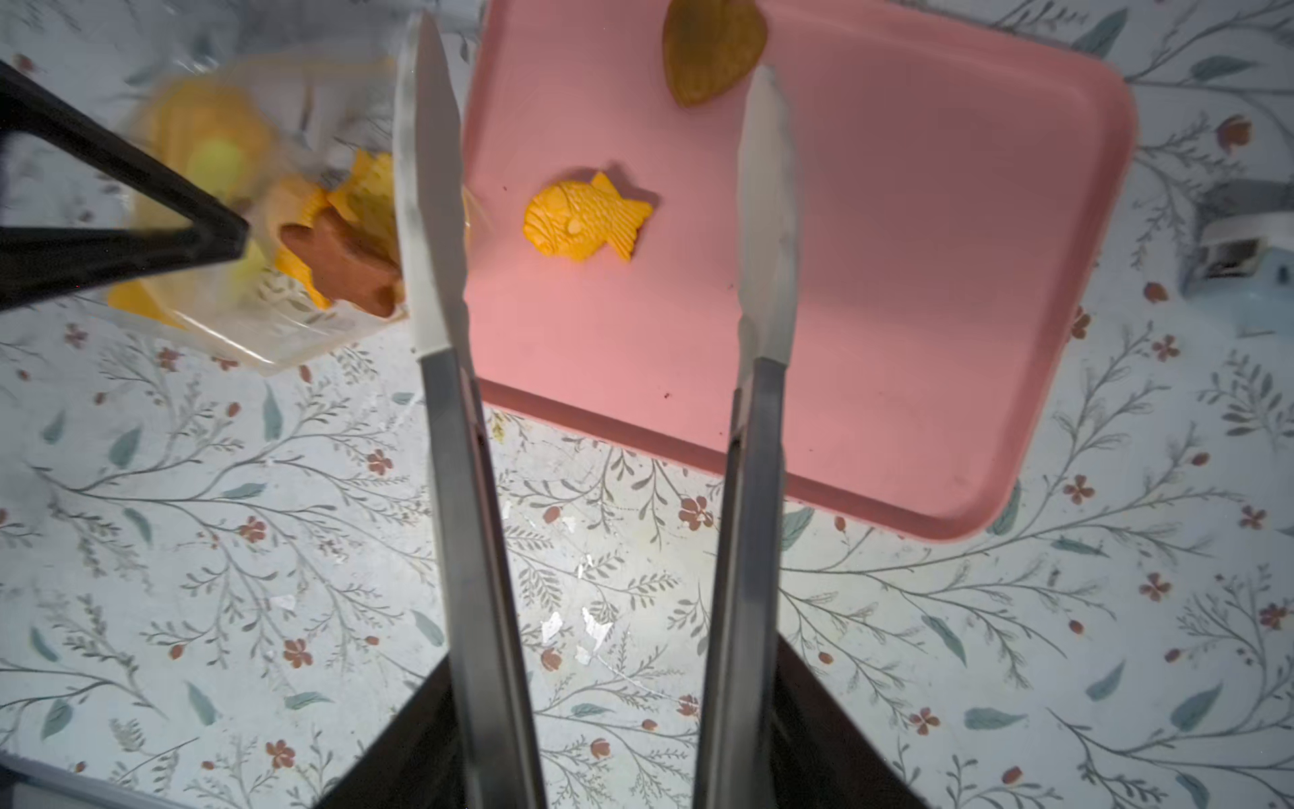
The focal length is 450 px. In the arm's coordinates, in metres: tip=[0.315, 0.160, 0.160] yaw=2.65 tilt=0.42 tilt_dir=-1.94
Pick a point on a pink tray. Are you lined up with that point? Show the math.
Pink tray: pixel (968, 133)
Going straight down, the gripper lands at: (645, 483)
Offset right in the picture ~ 0.156 m
Offset up in the picture ~ 0.165 m
Picture right, in the arm's axes = (cos(yaw), sin(yaw)) = (cos(2.65), sin(2.65)) = (-0.882, 0.472)
Picture up, in the arm's axes = (-sin(yaw), cos(yaw)) = (-0.472, -0.882)
Move = offset right * picture right + offset up * picture up = 0.156 * (-0.882, 0.472) + 0.165 * (-0.472, -0.882) = (-0.215, -0.072) m
Goal = tip + move = (0.315, 0.160) + (-0.215, -0.072) = (0.100, 0.088) m
Distance to move = sqrt((-0.215)**2 + (-0.072)**2) = 0.227 m
Lined up (within 0.02 m)? 0.227 >= 0.02, so no
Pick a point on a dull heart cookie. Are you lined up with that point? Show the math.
Dull heart cookie: pixel (716, 32)
Going straight down, the gripper lands at: (645, 483)
Offset right in the picture ~ 0.033 m
Offset up in the picture ~ 0.206 m
Picture right, in the arm's axes = (cos(yaw), sin(yaw)) = (cos(2.65), sin(2.65)) = (-0.882, 0.472)
Picture up, in the arm's axes = (-sin(yaw), cos(yaw)) = (-0.472, -0.882)
Move = offset right * picture right + offset up * picture up = 0.033 * (-0.882, 0.472) + 0.206 * (-0.472, -0.882) = (-0.126, -0.166) m
Goal = tip + move = (0.315, 0.160) + (-0.126, -0.166) = (0.189, -0.006) m
Distance to move = sqrt((-0.126)**2 + (-0.166)**2) = 0.208 m
Lined up (within 0.02 m)? 0.208 >= 0.02, so no
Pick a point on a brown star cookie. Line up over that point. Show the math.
Brown star cookie: pixel (352, 274)
Going straight down, the gripper lands at: (645, 483)
Offset right in the picture ~ -0.125 m
Offset up in the picture ~ 0.095 m
Picture right, in the arm's axes = (cos(yaw), sin(yaw)) = (cos(2.65), sin(2.65)) = (-0.882, 0.472)
Picture up, in the arm's axes = (-sin(yaw), cos(yaw)) = (-0.472, -0.882)
Move = offset right * picture right + offset up * picture up = -0.125 * (-0.882, 0.472) + 0.095 * (-0.472, -0.882) = (0.065, -0.143) m
Goal = tip + move = (0.315, 0.160) + (0.065, -0.143) = (0.380, 0.017) m
Distance to move = sqrt(0.065**2 + (-0.143)**2) = 0.157 m
Lined up to begin with (within 0.02 m)? 0.157 >= 0.02, so no
